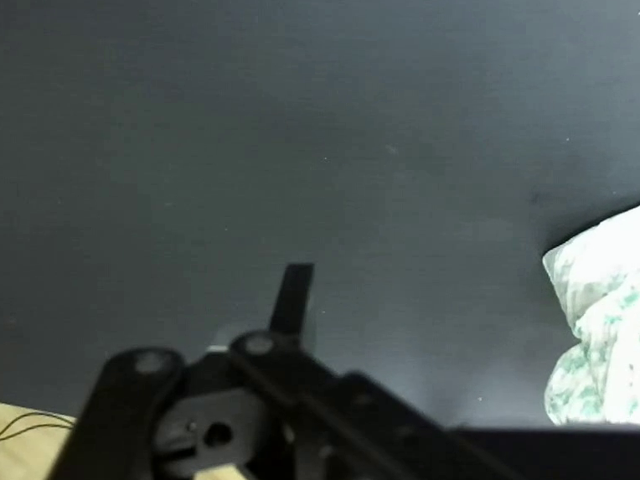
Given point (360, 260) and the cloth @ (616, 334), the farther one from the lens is point (360, 260).
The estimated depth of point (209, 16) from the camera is 18 inches.
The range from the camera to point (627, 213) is 18 inches.
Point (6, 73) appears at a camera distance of 20 inches.
